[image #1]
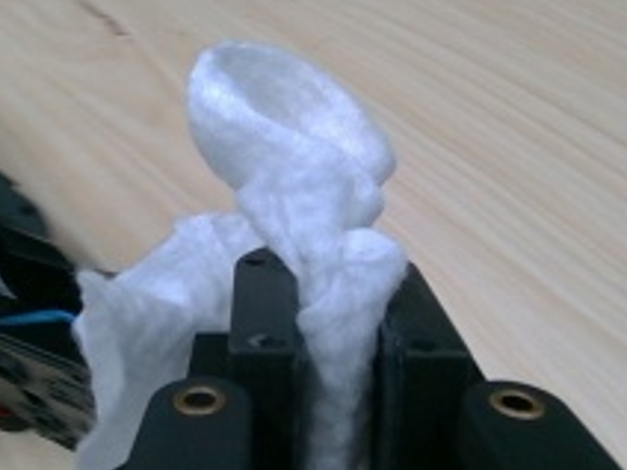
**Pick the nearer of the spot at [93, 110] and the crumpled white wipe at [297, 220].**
crumpled white wipe at [297, 220]

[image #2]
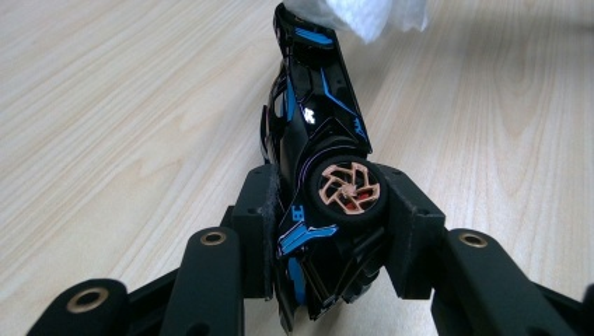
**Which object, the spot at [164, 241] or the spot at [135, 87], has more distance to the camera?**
spot at [135, 87]

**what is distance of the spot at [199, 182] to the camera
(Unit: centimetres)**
16.3

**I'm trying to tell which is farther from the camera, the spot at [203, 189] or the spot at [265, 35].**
spot at [265, 35]

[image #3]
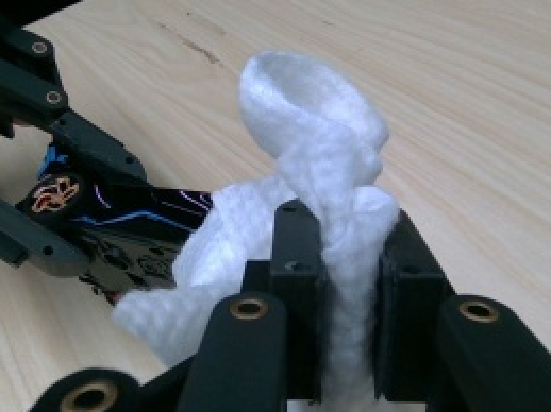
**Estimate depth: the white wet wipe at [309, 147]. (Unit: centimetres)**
9.5

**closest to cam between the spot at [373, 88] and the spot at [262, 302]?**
spot at [262, 302]

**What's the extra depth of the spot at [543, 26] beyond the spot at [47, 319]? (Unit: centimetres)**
7.5

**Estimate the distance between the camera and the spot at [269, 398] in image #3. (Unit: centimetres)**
5.2

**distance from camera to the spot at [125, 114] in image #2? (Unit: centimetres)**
19.4

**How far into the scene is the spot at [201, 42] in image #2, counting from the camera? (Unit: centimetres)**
23.7

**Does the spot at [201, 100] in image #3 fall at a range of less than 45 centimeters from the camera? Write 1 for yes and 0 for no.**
1

